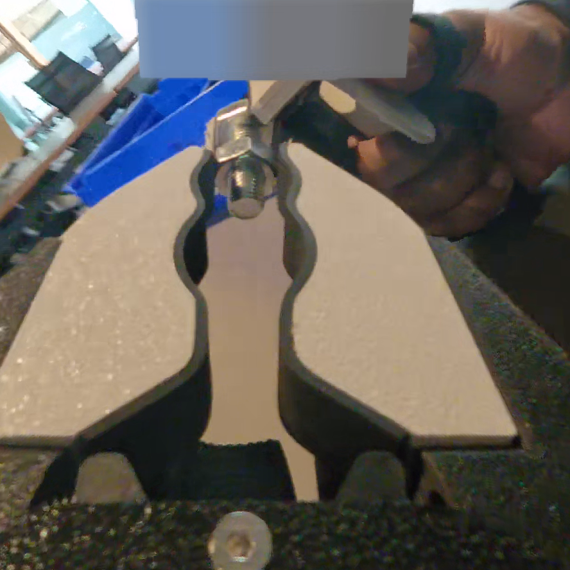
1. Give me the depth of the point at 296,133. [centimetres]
20.5 centimetres.
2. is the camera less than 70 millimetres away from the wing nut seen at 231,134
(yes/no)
No
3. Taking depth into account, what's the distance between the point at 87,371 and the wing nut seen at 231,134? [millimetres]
That's roughly 89 millimetres.
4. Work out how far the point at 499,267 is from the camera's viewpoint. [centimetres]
Roughly 24.4 centimetres.
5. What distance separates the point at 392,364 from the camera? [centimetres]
Maybe 7.5 centimetres.
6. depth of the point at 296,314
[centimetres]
Roughly 8.1 centimetres from the viewpoint.
